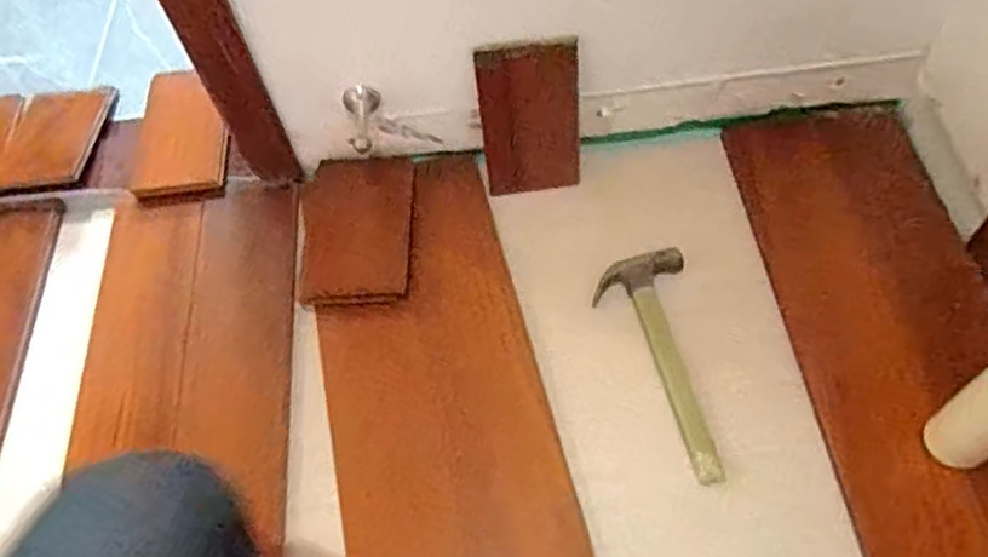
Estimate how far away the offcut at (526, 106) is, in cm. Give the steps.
Edges: (525, 42), (525, 192)
Physical size ≈ 19.5 cm
Apparent size = 192 - 42 = 150 px
Focal length ≈ 750 px
Depth = focal length · physical size / apparent size = 750 · 19.5 / 150 = 97.5 cm
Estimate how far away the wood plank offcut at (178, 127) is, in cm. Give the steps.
Edges: (178, 71), (178, 196)
Physical size ≈ 18.3 cm
Apparent size = 196 - 71 = 125 px
Depth = focal length · physical size / apparent size = 750 · 18.3 / 125 = 109.8 cm
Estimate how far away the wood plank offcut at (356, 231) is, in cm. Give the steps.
Edges: (356, 159), (356, 303)
Physical size ≈ 19.1 cm
Apparent size = 303 - 159 = 144 px
Depth = focal length · physical size / apparent size = 750 · 19.1 / 144 = 99.5 cm
